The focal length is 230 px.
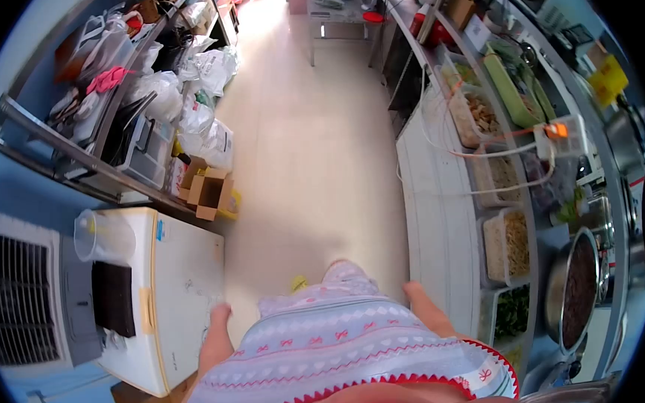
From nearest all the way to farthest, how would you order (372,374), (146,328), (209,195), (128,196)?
1. (372,374)
2. (146,328)
3. (128,196)
4. (209,195)

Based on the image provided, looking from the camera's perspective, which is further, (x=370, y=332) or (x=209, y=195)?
(x=209, y=195)

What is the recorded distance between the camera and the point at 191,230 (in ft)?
3.220

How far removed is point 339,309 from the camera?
31.2 centimetres

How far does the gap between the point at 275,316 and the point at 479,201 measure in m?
0.786

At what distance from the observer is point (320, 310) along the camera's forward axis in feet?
1.035

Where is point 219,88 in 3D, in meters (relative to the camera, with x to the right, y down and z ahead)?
(-0.597, -0.674, 1.137)

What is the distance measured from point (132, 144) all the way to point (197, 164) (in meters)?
0.588

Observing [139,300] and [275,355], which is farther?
[139,300]

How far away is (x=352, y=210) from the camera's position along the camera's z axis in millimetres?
1566

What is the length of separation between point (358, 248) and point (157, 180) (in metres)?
1.233

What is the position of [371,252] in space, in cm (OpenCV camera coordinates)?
(32.0, 32.7, 143.1)

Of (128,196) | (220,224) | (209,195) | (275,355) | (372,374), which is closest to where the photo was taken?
(372,374)

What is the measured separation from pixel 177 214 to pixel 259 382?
1229mm

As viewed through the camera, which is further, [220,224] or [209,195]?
[220,224]

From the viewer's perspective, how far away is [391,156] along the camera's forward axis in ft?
5.248

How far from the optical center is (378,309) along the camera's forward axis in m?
0.299

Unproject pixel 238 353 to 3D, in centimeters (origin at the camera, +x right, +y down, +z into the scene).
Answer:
(-11.2, 20.5, 24.4)

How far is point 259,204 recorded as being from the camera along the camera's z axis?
1.649 m

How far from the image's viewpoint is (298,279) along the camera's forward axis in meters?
1.336

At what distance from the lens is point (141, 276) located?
0.602m

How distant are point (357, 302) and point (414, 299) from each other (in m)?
0.350

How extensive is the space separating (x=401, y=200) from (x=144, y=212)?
1.465 metres
